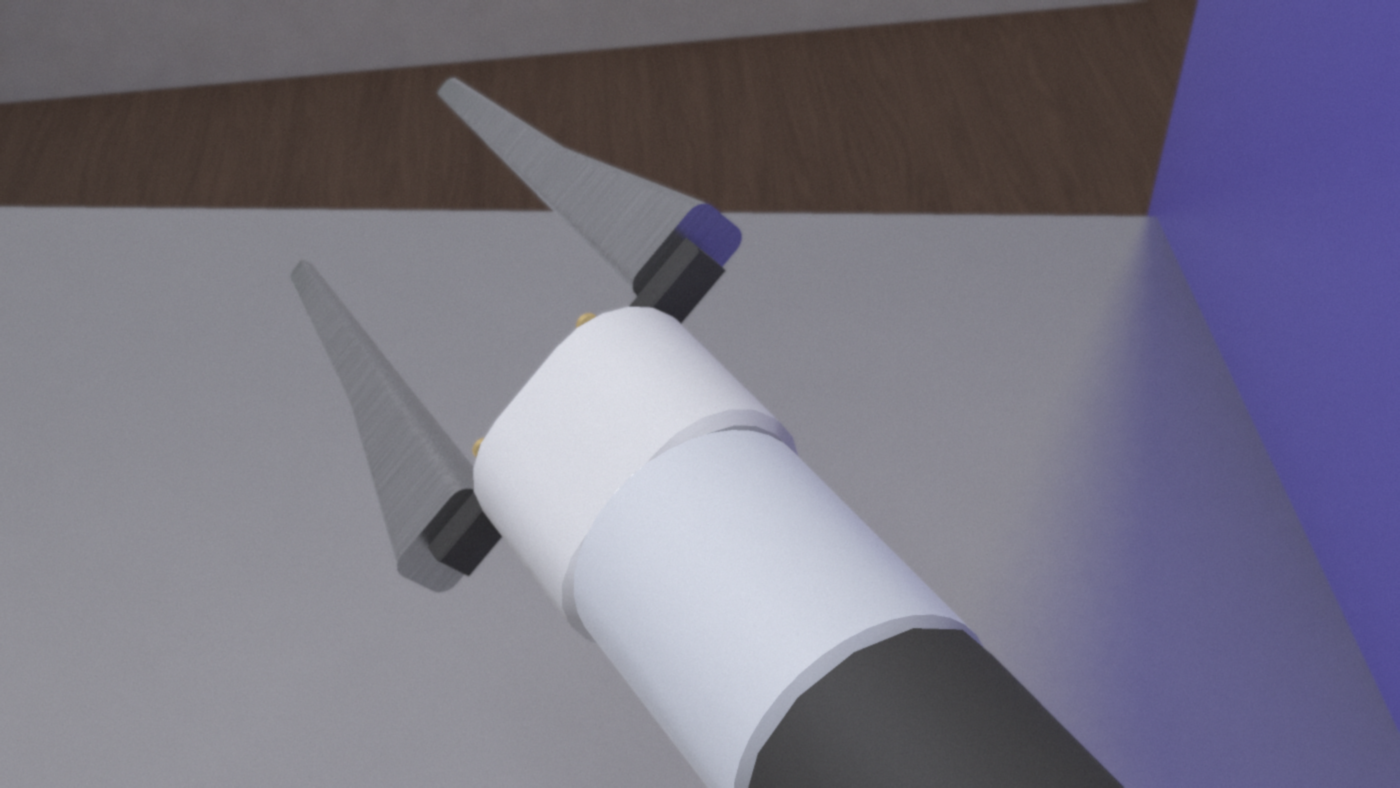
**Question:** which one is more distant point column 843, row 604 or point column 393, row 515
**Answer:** Point column 393, row 515

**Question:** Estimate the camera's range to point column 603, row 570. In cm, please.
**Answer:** 35.7 centimeters

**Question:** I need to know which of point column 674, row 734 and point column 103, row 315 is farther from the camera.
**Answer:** Point column 103, row 315

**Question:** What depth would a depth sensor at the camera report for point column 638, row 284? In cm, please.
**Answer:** 41.0 centimeters

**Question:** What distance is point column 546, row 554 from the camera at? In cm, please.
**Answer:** 37.8 centimeters

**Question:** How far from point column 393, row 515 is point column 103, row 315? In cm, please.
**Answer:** 48.4 centimeters

